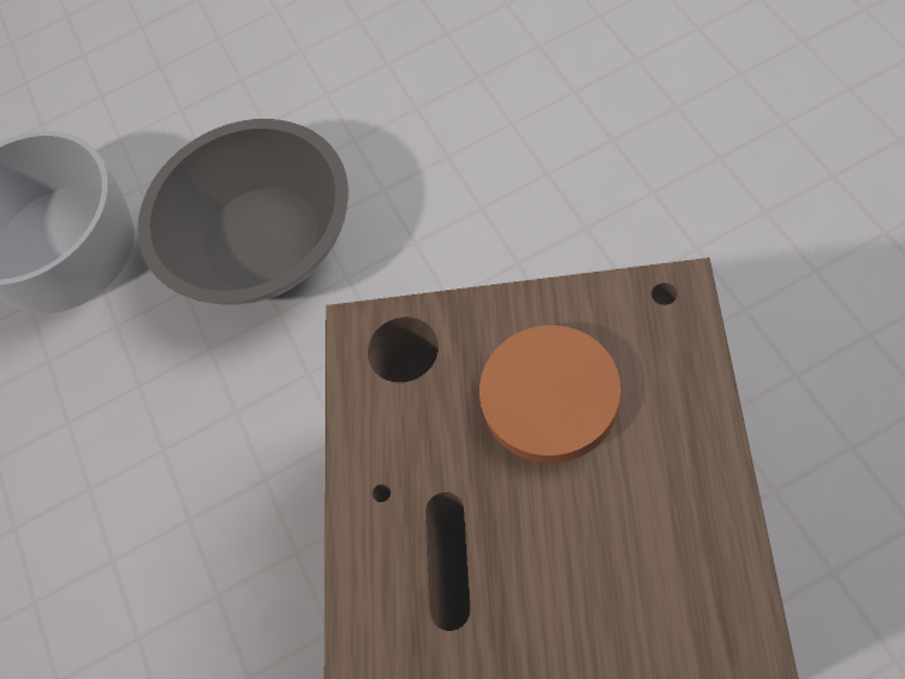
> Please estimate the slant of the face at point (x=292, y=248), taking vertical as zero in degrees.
90 degrees
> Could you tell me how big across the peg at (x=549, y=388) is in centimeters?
3.5 centimetres
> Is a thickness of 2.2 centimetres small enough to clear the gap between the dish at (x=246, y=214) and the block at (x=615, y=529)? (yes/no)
yes
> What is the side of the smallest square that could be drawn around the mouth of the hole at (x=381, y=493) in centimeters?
0.5 centimetres
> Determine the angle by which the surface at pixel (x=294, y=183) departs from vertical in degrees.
37 degrees
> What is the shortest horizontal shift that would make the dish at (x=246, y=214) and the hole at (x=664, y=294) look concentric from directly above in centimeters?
16.1 centimetres
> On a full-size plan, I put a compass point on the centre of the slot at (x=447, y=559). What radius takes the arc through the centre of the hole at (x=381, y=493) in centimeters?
2.4 centimetres
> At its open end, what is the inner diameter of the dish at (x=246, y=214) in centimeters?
7.1 centimetres
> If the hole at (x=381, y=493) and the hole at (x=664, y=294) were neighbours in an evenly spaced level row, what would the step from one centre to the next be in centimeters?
9.1 centimetres
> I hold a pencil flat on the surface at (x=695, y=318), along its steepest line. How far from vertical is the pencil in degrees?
90 degrees
